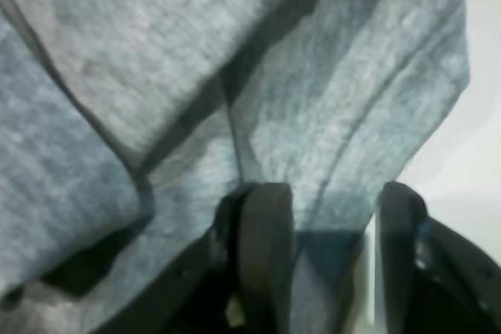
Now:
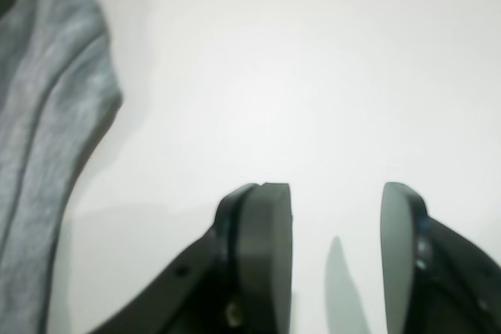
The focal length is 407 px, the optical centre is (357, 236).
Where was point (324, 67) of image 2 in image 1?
out of view
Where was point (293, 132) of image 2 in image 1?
out of view
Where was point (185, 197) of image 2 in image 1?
out of view
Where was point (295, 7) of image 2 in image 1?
out of view
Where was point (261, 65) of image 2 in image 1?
out of view
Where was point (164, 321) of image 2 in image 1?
on the gripper
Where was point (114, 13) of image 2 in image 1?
out of view
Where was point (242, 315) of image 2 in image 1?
on the gripper
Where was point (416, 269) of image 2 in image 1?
on the gripper
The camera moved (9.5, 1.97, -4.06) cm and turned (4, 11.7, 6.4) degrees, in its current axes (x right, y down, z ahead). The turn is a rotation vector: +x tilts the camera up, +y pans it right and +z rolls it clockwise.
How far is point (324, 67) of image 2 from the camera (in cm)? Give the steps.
Same point in image 1: out of view, so can't triangulate
Depth ≈ 17.9 cm
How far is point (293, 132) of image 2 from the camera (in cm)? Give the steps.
Same point in image 1: out of view, so can't triangulate
Depth ≈ 17.9 cm
